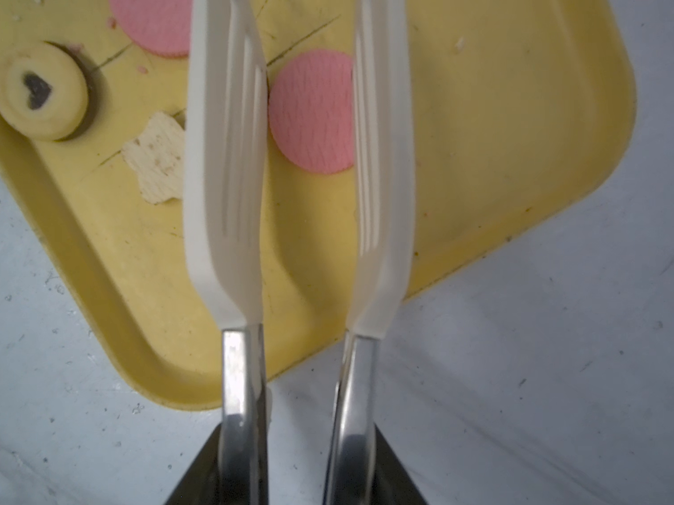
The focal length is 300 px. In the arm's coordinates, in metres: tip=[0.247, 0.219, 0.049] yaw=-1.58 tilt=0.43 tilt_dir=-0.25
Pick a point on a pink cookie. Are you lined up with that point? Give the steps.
Pink cookie: at (312, 90)
Spot straight below the gripper: (288, 386)
Error right in the picture ≈ 0.007 m
Error up in the picture ≈ 0.111 m
Picture right, in the arm's axes = (cos(yaw), sin(yaw)) = (cos(-1.58), sin(-1.58)) = (-0.009, -1.000)
Picture up, in the arm's axes = (-sin(yaw), cos(yaw)) = (1.000, -0.009)
Move = error right × picture right + error up × picture up = 0.007 × (-0.009, -1.000) + 0.111 × (1.000, -0.009) = (0.111, -0.008) m
Goal = tip + move = (0.247, 0.219) + (0.111, -0.008) = (0.358, 0.211) m
Length of the move = √(0.111² + (-0.008)²) = 0.111 m
Lined up (within 0.02 m)? 0.111 ≥ 0.02, so no
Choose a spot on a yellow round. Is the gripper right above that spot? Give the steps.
Yellow round: at (38, 78)
Spot straight below the gripper: (288, 386)
Error right in the picture ≈ -0.089 m
Error up in the picture ≈ 0.110 m
Picture right, in the arm's axes = (cos(yaw), sin(yaw)) = (cos(-1.58), sin(-1.58)) = (-0.009, -1.000)
Picture up, in the arm's axes = (-sin(yaw), cos(yaw)) = (1.000, -0.009)
Move = error right × picture right + error up × picture up = -0.089 × (-0.009, -1.000) + 0.110 × (1.000, -0.009) = (0.111, 0.088) m
Goal = tip + move = (0.247, 0.219) + (0.111, 0.088) = (0.358, 0.307) m
Length of the move = √(0.111² + 0.088²) = 0.142 m
Lined up (within 0.02 m)? 0.142 ≥ 0.02, so no
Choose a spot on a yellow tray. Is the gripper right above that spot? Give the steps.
Yellow tray: at (522, 78)
Spot straight below the gripper: (288, 386)
Error right in the picture ≈ 0.094 m
Error up in the picture ≈ 0.121 m
Picture right, in the arm's axes = (cos(yaw), sin(yaw)) = (cos(-1.58), sin(-1.58)) = (-0.009, -1.000)
Picture up, in the arm's axes = (-sin(yaw), cos(yaw)) = (1.000, -0.009)
Move = error right × picture right + error up × picture up = 0.094 × (-0.009, -1.000) + 0.121 × (1.000, -0.009) = (0.120, -0.095) m
Goal = tip + move = (0.247, 0.219) + (0.120, -0.095) = (0.367, 0.124) m
Length of the move = √(0.120² + (-0.095)²) = 0.153 m
Lined up (within 0.02 m)? 0.153 ≥ 0.02, so no
